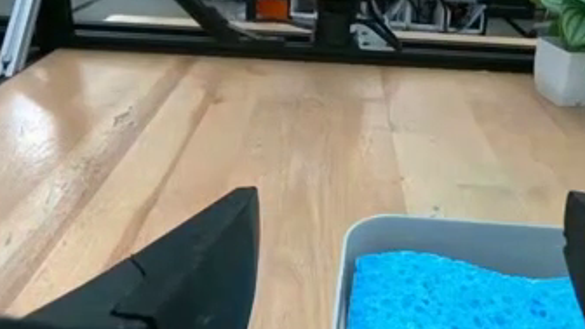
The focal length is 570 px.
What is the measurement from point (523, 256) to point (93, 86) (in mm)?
524

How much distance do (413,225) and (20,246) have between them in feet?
0.86

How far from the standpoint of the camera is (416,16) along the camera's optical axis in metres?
2.33

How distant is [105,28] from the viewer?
796mm

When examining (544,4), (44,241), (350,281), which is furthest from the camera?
(544,4)

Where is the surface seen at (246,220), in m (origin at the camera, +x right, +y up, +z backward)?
(-0.007, -0.009, -0.095)

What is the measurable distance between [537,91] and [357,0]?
255mm

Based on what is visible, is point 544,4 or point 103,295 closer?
point 103,295

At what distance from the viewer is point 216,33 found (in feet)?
2.46

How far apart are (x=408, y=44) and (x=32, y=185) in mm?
511

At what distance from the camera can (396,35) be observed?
807 mm

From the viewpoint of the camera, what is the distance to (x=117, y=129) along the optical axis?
0.55 m

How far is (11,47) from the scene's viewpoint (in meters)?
0.69

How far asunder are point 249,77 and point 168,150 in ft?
0.67

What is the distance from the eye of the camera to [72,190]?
453mm

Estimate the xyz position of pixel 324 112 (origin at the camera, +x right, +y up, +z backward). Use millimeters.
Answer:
(36, 56, -597)

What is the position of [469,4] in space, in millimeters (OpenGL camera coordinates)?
(740, 669, -2245)

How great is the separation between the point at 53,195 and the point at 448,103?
406mm

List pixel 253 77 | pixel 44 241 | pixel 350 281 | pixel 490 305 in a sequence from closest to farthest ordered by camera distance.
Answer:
pixel 490 305 < pixel 350 281 < pixel 44 241 < pixel 253 77

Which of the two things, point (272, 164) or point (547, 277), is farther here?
point (272, 164)

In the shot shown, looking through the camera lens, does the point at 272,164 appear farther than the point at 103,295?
Yes

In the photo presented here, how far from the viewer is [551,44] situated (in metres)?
0.61

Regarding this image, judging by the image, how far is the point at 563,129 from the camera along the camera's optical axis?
0.56m
